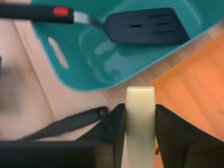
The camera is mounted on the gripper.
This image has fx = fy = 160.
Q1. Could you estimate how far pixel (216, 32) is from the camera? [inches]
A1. That's 10.9 in.

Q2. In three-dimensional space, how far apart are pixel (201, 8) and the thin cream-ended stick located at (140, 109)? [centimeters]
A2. Looks like 27.4 cm.

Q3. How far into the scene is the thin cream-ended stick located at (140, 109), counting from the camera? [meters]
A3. Maybe 0.095 m.

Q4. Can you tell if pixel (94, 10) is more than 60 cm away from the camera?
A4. No

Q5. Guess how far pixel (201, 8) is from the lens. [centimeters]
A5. Around 27.1 cm.

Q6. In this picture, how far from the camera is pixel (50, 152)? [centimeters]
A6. It's 3.5 cm away.

